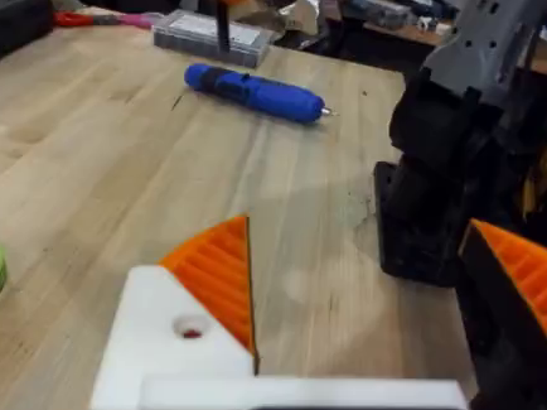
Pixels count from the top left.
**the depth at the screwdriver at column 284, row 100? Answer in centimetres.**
62.7 centimetres or so.

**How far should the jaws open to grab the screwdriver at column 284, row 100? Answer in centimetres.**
About 4.3 centimetres, judging by the image.

